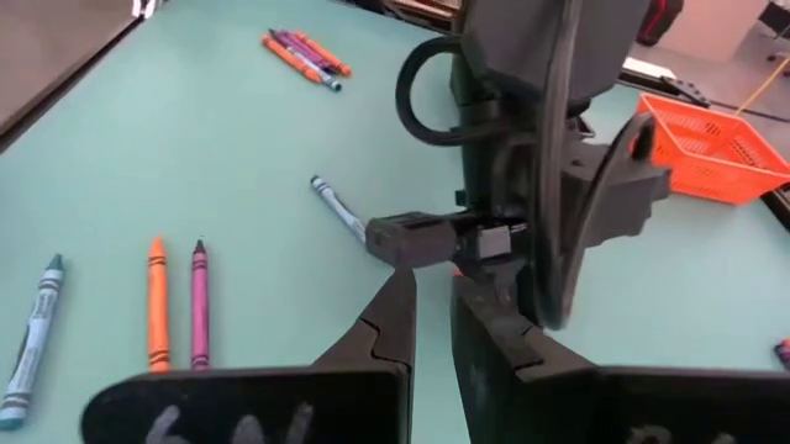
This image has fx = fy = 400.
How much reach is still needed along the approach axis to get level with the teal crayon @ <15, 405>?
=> 30 mm from the fingertips.
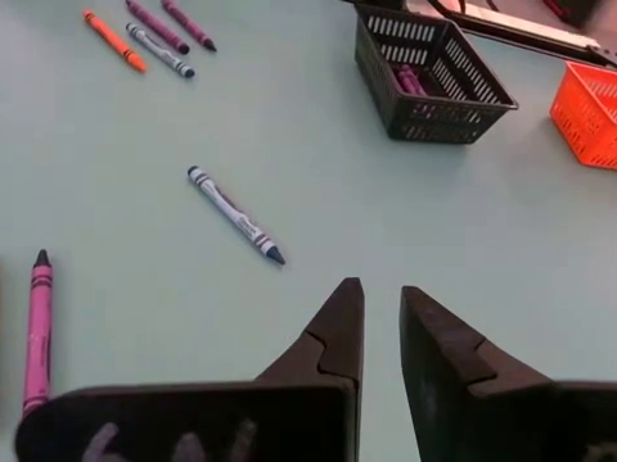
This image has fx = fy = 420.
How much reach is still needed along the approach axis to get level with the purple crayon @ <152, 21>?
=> 312 mm from the fingertips.
